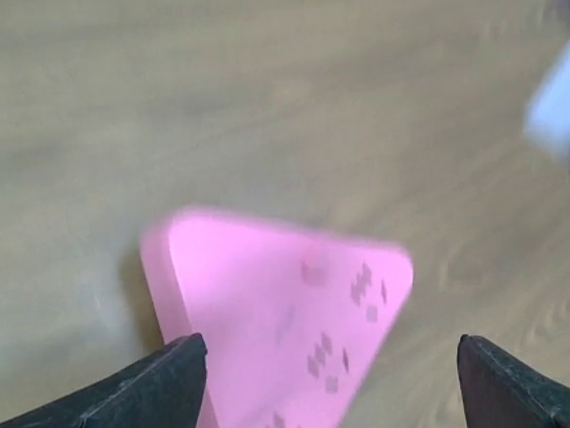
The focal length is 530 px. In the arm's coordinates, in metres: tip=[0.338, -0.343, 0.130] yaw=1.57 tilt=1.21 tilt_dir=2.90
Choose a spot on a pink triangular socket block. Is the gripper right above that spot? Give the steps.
Pink triangular socket block: at (292, 306)
Going straight down, the gripper lands at: (237, 369)
Offset right in the picture: about 0.023 m
Offset up in the picture: about 0.028 m
Picture right, in the arm's axes = (cos(yaw), sin(yaw)) = (cos(1.57), sin(1.57)) = (0.001, 1.000)
Picture up, in the arm's axes = (-sin(yaw), cos(yaw)) = (-1.000, 0.001)
Move = offset right * picture right + offset up * picture up = 0.023 * (0.001, 1.000) + 0.028 * (-1.000, 0.001) = (-0.028, 0.023) m
Target = tip + move = (0.338, -0.343) + (-0.028, 0.023) = (0.310, -0.320) m
Length of the move = sqrt((-0.028)^2 + 0.023^2) = 0.036 m
Lined up (within 0.02 m)? 0.036 >= 0.02, so no
